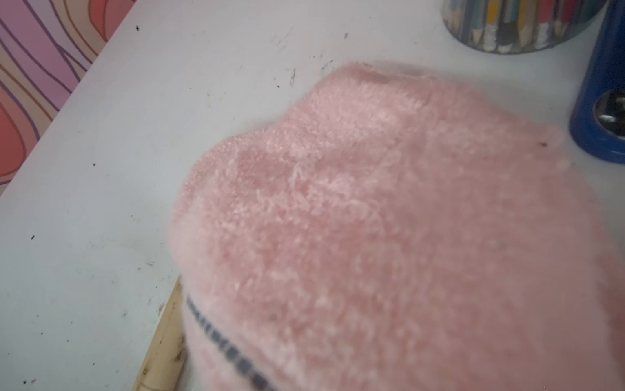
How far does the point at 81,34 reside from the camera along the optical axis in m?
0.37

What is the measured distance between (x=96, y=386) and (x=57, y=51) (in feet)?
1.39

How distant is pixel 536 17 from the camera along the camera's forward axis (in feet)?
0.53

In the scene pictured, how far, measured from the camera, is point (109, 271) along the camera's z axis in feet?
0.73

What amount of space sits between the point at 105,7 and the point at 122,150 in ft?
0.93

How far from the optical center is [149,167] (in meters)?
0.25

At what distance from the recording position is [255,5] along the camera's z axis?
0.914ft

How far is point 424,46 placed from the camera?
204mm

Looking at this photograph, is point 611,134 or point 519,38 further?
point 519,38

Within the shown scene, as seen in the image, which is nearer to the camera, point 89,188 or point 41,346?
point 41,346

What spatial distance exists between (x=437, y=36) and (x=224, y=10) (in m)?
0.23

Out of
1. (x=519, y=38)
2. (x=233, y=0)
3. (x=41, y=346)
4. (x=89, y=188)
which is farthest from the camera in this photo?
(x=233, y=0)

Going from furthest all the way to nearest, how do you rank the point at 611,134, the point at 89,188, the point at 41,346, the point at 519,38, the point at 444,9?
1. the point at 89,188
2. the point at 41,346
3. the point at 444,9
4. the point at 519,38
5. the point at 611,134

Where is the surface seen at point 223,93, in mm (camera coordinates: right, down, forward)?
(-85, -90, 249)

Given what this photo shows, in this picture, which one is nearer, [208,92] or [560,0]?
[560,0]

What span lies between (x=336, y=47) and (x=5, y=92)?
1.460ft

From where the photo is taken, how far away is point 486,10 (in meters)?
0.17

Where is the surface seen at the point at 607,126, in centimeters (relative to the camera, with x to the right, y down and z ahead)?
(14.4, -3.2, 14.8)

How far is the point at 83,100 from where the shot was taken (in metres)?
0.32

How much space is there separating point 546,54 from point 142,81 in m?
0.36

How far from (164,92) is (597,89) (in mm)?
331

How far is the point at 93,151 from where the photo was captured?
28.2 centimetres

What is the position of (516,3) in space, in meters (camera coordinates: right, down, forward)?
(0.110, -0.098, 0.157)
